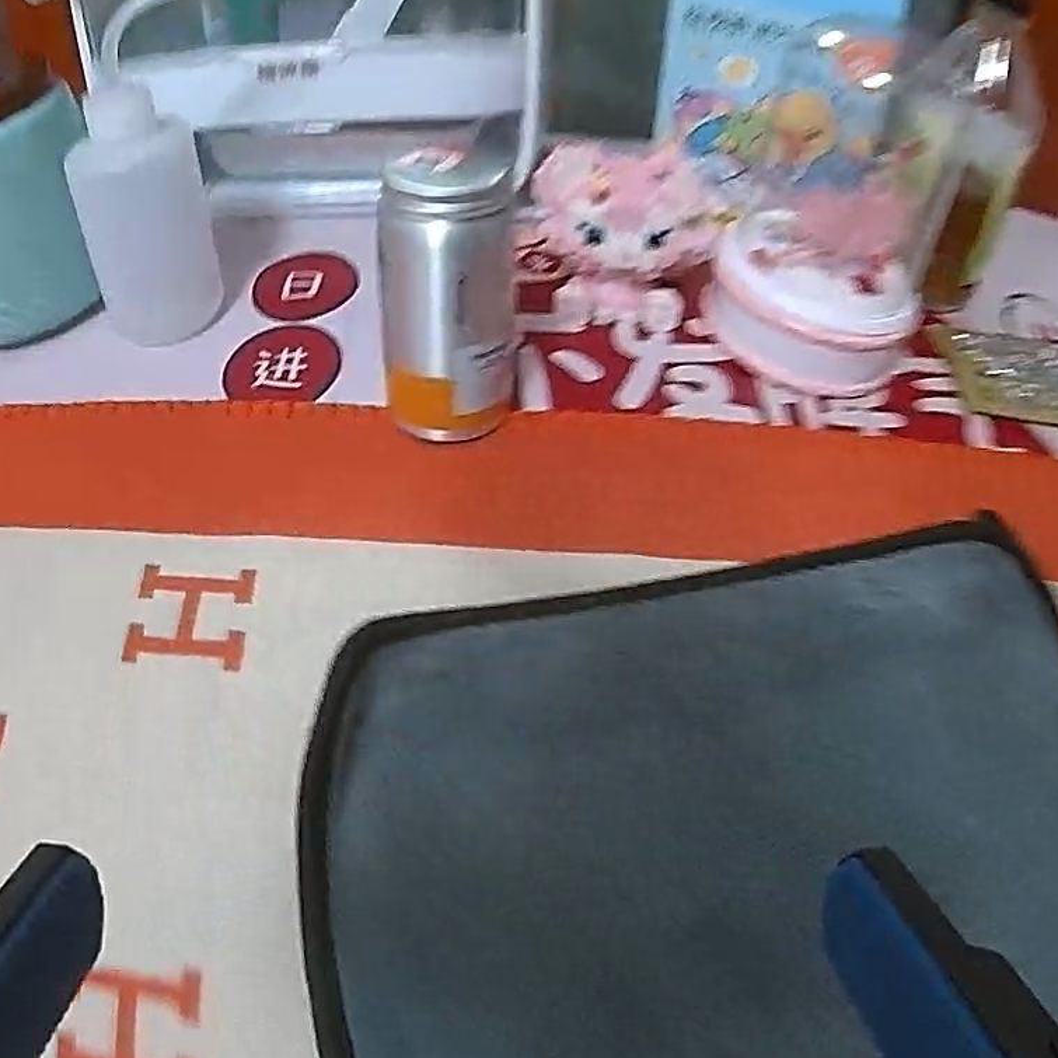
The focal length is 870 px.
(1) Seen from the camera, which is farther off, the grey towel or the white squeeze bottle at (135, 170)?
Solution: white squeeze bottle
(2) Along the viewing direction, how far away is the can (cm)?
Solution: 27.4
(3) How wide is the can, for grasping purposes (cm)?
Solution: 4.9
